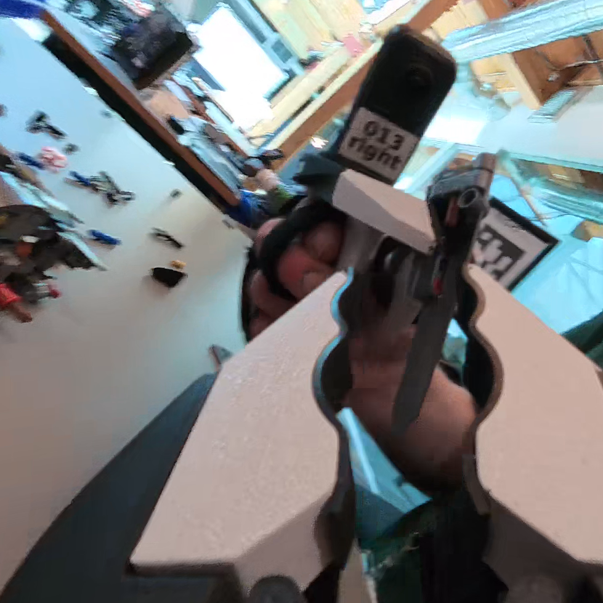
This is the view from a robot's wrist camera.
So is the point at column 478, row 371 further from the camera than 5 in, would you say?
No.
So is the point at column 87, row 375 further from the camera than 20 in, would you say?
No.
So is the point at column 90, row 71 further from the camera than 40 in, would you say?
Yes.
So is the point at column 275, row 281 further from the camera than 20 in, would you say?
No.
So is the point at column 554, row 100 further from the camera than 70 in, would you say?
Yes.
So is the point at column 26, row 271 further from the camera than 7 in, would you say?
Yes.
